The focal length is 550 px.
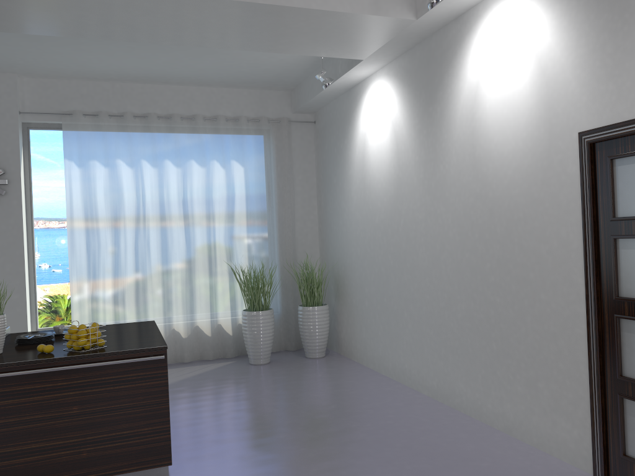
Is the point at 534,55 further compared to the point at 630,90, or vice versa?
the point at 534,55

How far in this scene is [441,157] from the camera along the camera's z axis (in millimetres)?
4683

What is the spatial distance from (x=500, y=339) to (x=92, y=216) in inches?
190

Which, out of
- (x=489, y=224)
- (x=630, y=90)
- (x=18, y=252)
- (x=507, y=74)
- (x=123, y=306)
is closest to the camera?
(x=630, y=90)

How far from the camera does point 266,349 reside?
6.60 metres

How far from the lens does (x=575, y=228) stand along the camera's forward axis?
132 inches

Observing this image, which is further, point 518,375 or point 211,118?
point 211,118

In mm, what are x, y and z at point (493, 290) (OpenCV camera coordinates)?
(1312, 391, 4106)

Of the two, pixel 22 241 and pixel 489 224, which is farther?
pixel 22 241

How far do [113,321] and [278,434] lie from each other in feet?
10.5

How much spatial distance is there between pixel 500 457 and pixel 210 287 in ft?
14.1

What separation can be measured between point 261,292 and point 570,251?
4.07m

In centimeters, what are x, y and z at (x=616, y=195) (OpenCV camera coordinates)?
(169, -24, 311)

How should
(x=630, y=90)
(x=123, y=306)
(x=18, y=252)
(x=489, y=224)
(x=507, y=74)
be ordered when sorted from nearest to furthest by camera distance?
(x=630, y=90), (x=507, y=74), (x=489, y=224), (x=18, y=252), (x=123, y=306)

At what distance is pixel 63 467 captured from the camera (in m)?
3.29

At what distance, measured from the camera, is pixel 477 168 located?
166 inches

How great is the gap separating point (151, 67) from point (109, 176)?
4.54 ft

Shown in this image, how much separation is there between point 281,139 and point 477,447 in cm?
475

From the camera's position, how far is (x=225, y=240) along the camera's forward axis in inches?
277

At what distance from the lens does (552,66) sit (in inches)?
136

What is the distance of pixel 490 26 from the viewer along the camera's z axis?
401 centimetres

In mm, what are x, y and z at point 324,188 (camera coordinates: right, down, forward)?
(87, -656, 7314)

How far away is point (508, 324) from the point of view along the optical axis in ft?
13.0
